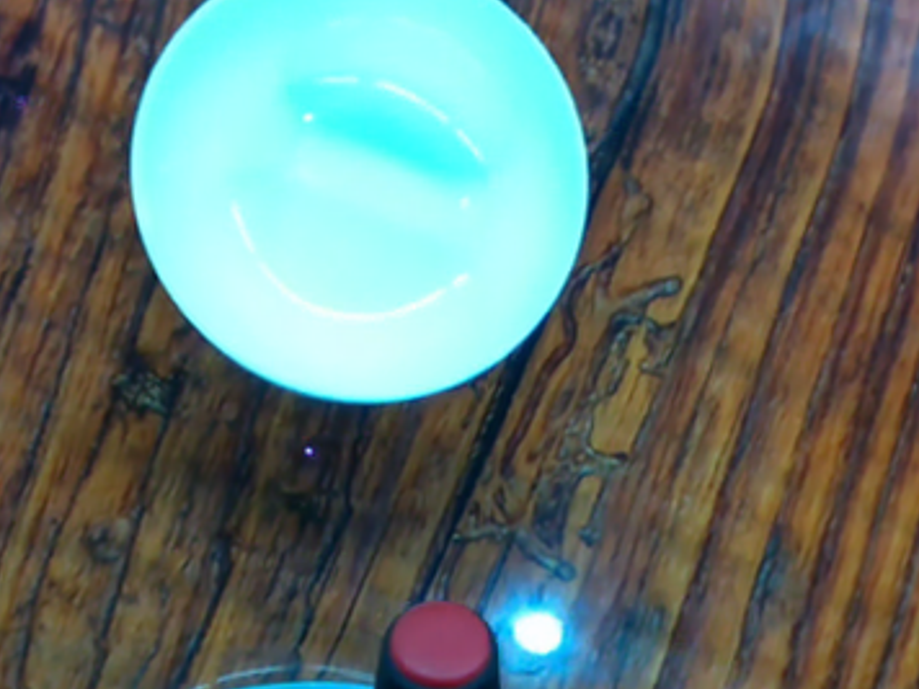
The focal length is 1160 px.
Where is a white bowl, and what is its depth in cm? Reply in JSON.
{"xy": [360, 145], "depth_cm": 45.9}
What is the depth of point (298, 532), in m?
0.464
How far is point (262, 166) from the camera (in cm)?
44.8
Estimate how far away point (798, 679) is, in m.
0.493
